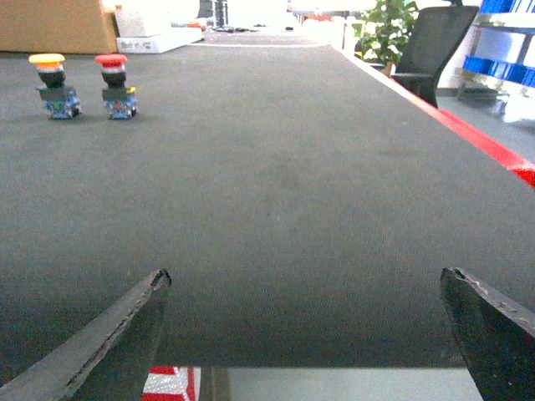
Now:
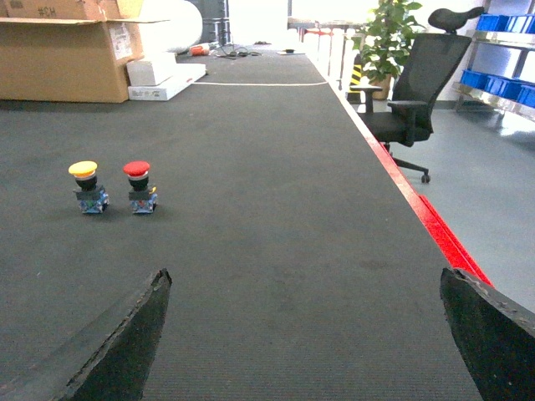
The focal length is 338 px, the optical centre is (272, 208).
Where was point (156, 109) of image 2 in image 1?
[146, 58]
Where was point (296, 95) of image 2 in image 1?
[296, 51]
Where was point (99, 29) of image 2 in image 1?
out of view
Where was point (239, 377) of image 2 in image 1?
[226, 241]
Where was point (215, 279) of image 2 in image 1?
[200, 162]
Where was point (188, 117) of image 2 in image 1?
[180, 63]
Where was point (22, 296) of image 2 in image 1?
out of view
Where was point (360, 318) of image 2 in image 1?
[383, 193]
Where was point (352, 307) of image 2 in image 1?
[371, 184]
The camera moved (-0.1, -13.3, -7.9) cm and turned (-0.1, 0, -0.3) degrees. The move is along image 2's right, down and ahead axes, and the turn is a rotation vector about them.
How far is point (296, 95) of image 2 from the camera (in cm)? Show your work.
Match in image 1: (296, 51)
Lens distortion: small
With the camera's turn undone = (296, 51) rotated by (0.1, 0, 0.3) degrees = (297, 50)
Parallax in y = 50 − 95 = -45 px
Pixels from centre = 50 − 208 = -158 px
Depth = (focal length × move down − pixels from centre × move ahead) / parallax = (338 × (-13.3) − (-158) × (-7.9)) / (-45) = (-4495.4 − 1248.2) / (-45) = -5743.6 / (-45) = 127.6 cm
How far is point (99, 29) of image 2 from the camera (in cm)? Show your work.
Match in image 1: out of view, so can't triangulate
Depth by eye ≈ 101.2 cm
